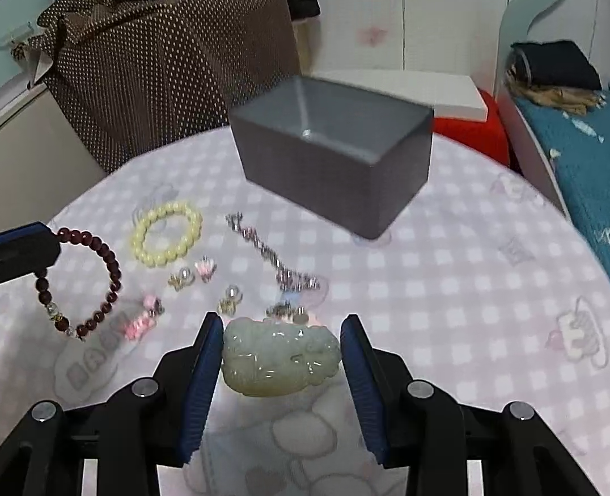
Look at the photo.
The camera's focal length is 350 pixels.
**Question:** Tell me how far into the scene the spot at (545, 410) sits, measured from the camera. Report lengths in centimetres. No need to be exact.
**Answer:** Estimated at 15 cm.

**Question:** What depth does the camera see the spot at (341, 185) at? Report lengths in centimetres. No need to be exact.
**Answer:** It's roughly 23 cm from the lens.

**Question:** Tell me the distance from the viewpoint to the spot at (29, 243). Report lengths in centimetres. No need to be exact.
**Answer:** I'd estimate 12 cm.

